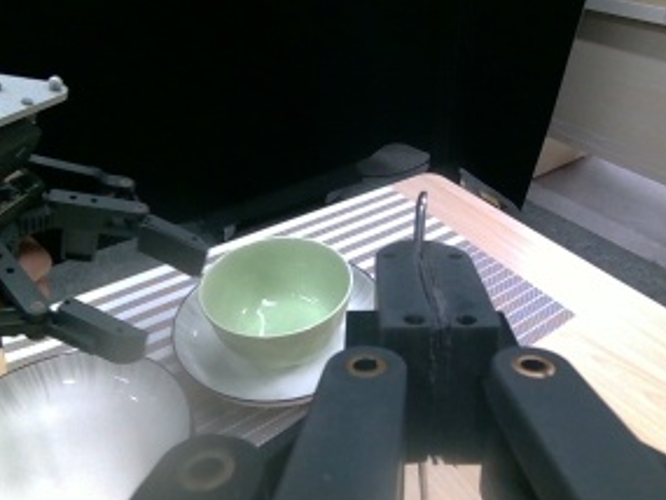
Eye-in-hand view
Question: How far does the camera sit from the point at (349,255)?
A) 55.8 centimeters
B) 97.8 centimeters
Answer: A) 55.8 centimeters

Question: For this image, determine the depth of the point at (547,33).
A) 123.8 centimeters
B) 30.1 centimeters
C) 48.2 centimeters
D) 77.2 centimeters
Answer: A) 123.8 centimeters

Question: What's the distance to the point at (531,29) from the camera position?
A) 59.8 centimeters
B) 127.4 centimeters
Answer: B) 127.4 centimeters

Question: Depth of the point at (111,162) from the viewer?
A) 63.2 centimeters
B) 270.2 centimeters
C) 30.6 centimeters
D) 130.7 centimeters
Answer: D) 130.7 centimeters

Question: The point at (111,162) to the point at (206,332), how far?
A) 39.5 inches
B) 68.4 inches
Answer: A) 39.5 inches

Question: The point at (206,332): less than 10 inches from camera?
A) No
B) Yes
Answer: A) No

